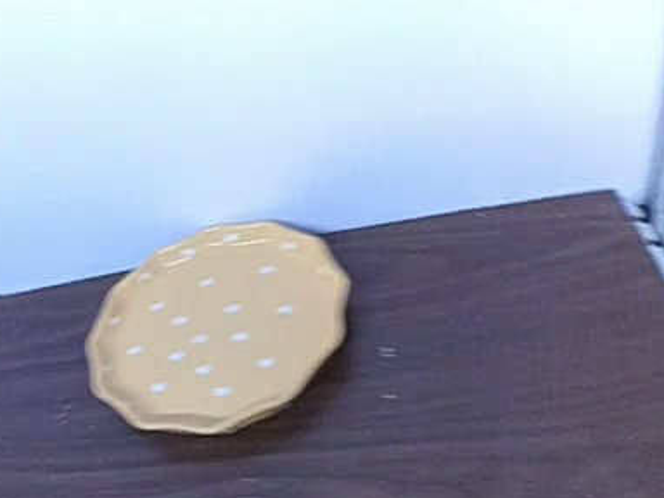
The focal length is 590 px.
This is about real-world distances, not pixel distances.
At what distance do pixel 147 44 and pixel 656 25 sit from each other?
0.37m

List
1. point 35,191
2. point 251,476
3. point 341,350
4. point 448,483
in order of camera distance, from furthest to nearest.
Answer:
point 35,191, point 341,350, point 251,476, point 448,483

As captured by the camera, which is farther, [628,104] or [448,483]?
[628,104]

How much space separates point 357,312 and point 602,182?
0.25 meters

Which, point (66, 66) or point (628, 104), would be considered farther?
point (628, 104)

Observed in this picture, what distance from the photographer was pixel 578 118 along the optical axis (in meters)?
0.43

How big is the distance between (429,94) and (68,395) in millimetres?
355

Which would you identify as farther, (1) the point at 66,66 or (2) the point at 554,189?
(2) the point at 554,189

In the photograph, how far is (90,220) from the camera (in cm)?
47.2

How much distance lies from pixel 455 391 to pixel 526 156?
0.681 feet

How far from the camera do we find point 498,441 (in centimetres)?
32.8

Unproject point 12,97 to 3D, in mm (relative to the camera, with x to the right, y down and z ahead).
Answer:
(-239, -119, 391)

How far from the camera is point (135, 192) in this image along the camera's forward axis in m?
0.46

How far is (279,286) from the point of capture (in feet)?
1.43

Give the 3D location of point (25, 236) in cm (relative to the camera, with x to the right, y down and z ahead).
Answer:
(-27.4, -1.5, 47.8)

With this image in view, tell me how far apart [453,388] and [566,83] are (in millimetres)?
241

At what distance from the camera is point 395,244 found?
0.47 m

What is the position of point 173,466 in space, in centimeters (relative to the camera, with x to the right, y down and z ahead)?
(-10.3, 14.0, 35.4)

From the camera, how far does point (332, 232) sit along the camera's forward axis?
1.610 ft

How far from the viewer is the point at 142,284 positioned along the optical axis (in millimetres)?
461

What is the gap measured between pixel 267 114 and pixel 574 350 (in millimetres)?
270

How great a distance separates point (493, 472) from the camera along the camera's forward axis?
314 millimetres

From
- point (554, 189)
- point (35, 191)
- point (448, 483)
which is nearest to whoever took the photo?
point (448, 483)
